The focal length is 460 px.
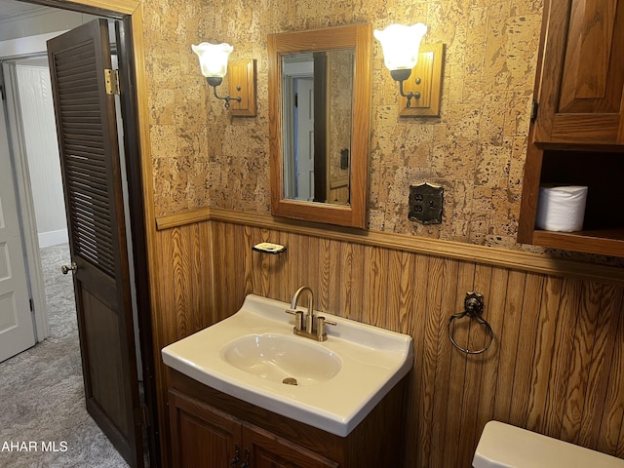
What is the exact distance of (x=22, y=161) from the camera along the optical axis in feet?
10.2

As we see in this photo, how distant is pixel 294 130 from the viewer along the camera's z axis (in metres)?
1.83

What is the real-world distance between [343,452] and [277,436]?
246 millimetres

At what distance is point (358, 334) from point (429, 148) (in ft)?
2.46

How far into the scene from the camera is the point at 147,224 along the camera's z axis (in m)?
1.93

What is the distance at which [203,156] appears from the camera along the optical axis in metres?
2.13

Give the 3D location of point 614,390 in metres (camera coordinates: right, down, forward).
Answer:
(0.90, 0.47, 1.38)

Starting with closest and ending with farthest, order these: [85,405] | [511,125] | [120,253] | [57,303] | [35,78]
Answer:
1. [511,125]
2. [120,253]
3. [85,405]
4. [57,303]
5. [35,78]

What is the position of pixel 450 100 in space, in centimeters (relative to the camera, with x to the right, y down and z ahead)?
(45, -43, 149)

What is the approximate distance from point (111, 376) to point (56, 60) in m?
1.50

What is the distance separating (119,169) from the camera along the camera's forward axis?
184 cm

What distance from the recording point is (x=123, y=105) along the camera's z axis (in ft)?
5.96

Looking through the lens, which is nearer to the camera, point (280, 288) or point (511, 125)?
point (511, 125)

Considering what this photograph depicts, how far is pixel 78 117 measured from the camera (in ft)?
6.64

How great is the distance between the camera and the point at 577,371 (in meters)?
1.43

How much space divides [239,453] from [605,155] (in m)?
1.51

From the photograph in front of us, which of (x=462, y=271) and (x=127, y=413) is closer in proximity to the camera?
(x=462, y=271)

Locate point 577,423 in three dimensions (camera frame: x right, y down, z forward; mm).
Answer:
(837, 598, 1460)

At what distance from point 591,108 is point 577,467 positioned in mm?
1012

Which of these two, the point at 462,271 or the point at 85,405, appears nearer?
the point at 462,271

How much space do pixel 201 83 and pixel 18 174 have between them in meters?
1.82

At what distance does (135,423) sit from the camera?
2.11 metres

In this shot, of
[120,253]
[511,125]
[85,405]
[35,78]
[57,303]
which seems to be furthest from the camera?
[35,78]
